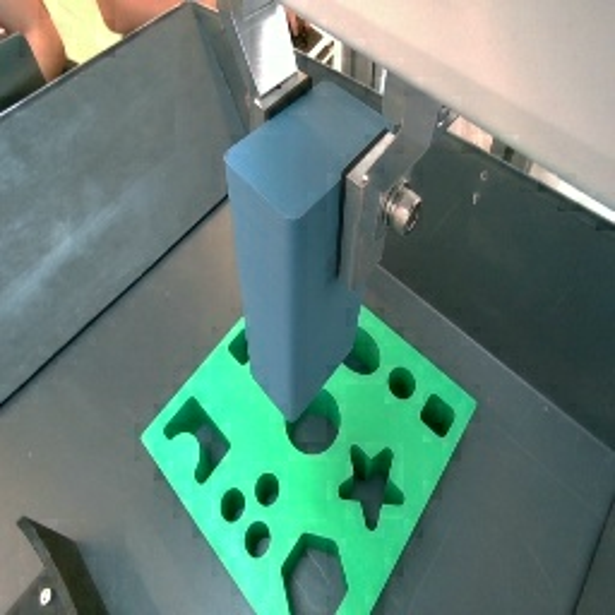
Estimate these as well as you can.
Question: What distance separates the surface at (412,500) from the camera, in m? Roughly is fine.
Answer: Roughly 0.32 m.

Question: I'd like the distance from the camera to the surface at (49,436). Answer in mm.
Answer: 418 mm, roughly.

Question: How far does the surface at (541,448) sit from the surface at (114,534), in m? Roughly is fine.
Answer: Somewhere around 0.43 m.

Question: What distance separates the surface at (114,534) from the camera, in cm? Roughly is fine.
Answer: 37 cm or so.

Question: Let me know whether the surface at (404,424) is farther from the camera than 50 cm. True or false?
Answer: false

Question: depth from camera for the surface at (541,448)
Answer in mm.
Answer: It's 376 mm away.

